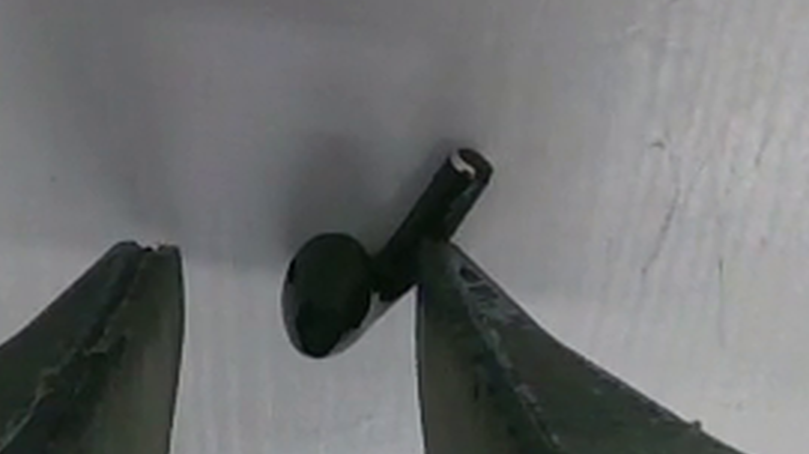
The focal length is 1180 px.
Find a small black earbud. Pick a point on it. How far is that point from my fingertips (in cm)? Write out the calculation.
Where the fingertips would meet: at (291, 267), depth ≈ 14.9 cm
Small black earbud: at (338, 285), depth ≈ 15.1 cm
Ahead = object depth - fingertip depth = 15.1 - 14.9 = 0.2 cm
Right of the fingertips ≈ 0.6 cm
Down from the fingertips ≈ 0.2 cm
Straight-line distance = √(ahead² + right² + down²) = √(0.2² + 0.6² + 0.2²) = 0.7 cm
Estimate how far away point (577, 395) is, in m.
0.09
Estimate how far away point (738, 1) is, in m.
0.13
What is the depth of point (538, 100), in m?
0.14
